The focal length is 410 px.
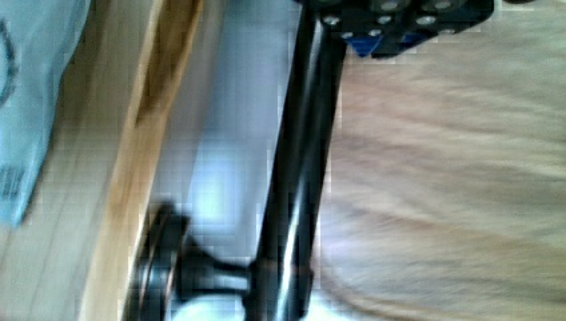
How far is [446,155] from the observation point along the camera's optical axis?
0.244m

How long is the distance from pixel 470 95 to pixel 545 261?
0.106 m

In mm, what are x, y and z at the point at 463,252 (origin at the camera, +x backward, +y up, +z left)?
(-237, -55, -100)

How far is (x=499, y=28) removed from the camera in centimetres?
25.8

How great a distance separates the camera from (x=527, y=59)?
25.7cm

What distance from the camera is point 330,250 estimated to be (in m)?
0.230

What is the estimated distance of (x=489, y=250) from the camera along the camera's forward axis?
239 mm

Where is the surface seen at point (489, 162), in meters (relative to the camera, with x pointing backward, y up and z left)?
(-0.246, -0.004, -0.119)

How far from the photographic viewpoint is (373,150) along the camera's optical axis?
0.792ft

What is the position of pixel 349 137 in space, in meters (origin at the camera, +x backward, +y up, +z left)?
(-0.241, 0.011, -0.035)

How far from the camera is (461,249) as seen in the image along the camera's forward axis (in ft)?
0.778

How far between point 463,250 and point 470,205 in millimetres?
27

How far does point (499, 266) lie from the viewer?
0.239 meters

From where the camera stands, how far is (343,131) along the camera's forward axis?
0.241 m

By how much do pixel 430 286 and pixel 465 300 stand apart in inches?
0.85

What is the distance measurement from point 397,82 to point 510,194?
3.71 inches

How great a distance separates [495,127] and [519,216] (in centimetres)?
5.4

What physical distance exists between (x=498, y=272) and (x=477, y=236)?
0.024m
